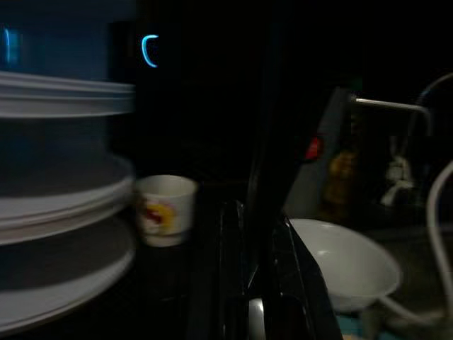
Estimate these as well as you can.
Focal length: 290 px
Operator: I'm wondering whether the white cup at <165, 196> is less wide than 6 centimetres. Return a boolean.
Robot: false
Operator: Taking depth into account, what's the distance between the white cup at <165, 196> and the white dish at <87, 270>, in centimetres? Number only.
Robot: 12.7
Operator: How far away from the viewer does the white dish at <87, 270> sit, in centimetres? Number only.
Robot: 31.8
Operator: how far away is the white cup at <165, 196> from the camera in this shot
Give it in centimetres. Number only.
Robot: 38.8
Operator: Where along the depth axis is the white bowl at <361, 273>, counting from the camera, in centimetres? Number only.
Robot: 36.4
